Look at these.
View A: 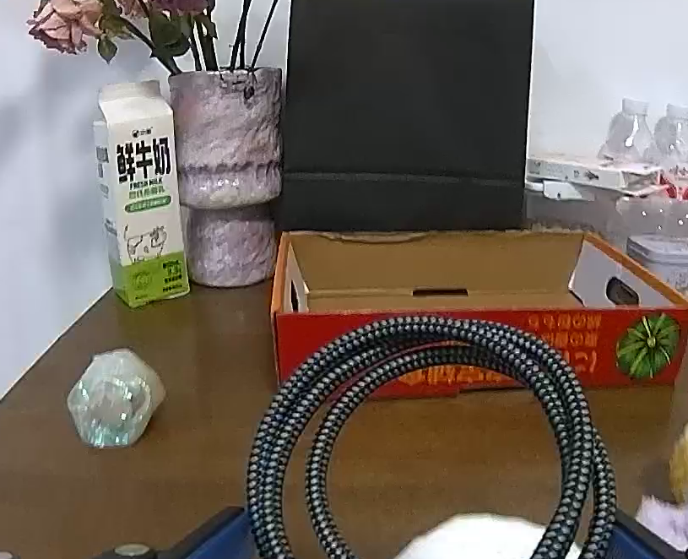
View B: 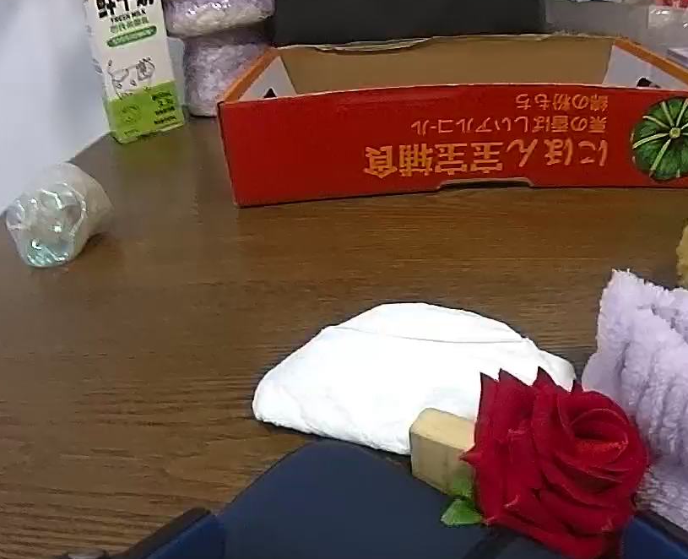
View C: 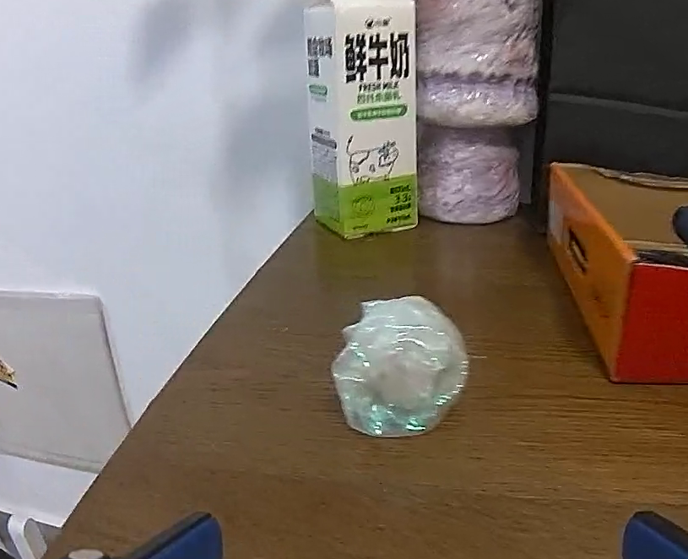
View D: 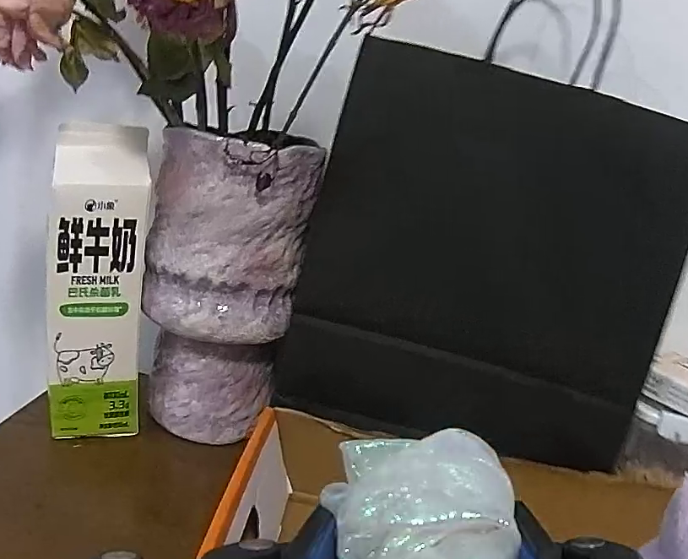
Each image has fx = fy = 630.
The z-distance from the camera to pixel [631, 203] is 14.9 inches.
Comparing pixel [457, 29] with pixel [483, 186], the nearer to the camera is pixel [483, 186].
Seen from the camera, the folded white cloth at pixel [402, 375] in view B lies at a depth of 8.7 inches.
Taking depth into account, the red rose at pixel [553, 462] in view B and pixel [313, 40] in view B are 21.2 inches apart.
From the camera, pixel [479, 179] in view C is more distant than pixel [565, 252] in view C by 4.4 inches.
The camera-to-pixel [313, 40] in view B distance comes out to 23.5 inches.
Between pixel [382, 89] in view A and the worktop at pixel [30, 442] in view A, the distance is 18.3 inches.
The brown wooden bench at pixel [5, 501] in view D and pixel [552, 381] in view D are 15.2 inches apart.
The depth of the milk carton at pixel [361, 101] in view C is 19.7 inches.
